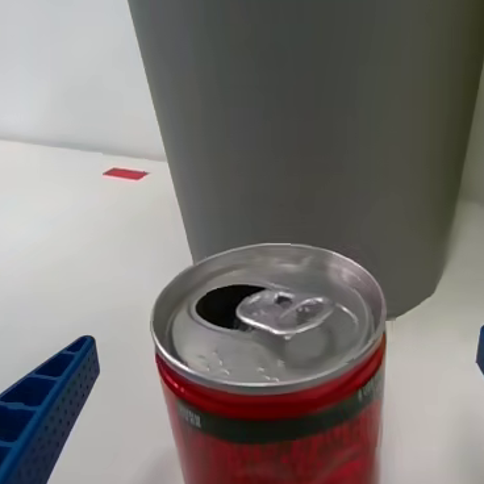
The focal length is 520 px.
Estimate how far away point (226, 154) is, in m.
0.230
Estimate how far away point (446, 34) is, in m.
0.208
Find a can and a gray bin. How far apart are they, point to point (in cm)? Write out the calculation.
Can: pixel (274, 388), depth ≈ 9.4 cm
Gray bin: pixel (307, 8), depth ≈ 18.8 cm
Offset across the image ≈ 10.4 cm
Depth offset = 18.8 − 9.4 = 9.4 cm
Straight-line distance = √(offset across the image² + depth offset²) = √(10.4² + 9.4²) = 14.0 cm
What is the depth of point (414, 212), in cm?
24.9
